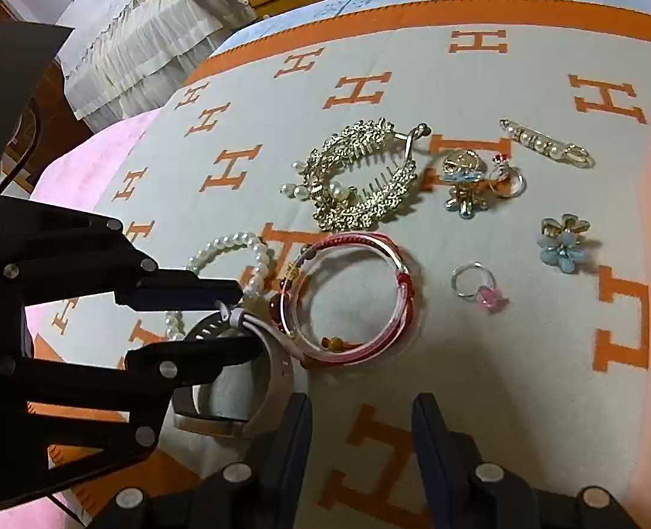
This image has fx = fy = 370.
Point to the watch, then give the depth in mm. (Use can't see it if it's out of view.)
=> (240, 398), 160 mm
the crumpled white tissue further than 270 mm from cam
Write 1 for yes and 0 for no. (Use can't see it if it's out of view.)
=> can't see it
